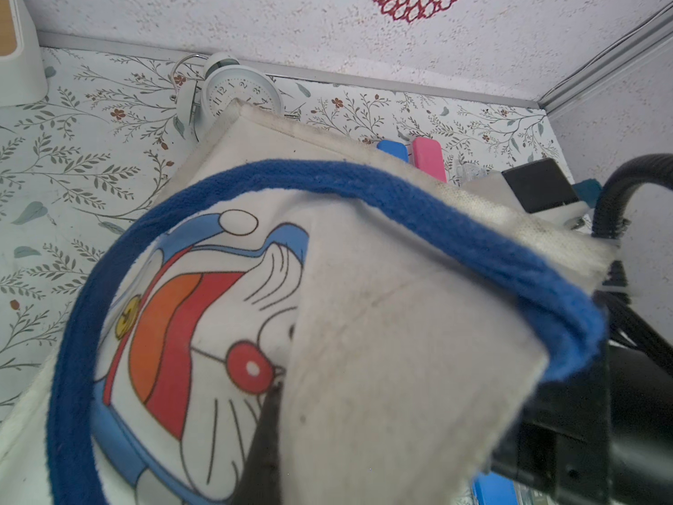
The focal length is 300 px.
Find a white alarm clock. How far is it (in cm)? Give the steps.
Location: (233, 81)
Edges: (176, 105), (268, 78)
Apparent size = sqrt((268 - 176)**2 + (105 - 78)**2) = 96 px
True size ~ 11.9 cm
Distance from the camera = focal length * true size / apparent size = 300 * 11.9 / 96 = 37.2 cm
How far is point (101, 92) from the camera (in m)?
0.37
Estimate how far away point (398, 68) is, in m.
0.54
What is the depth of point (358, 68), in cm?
52.5
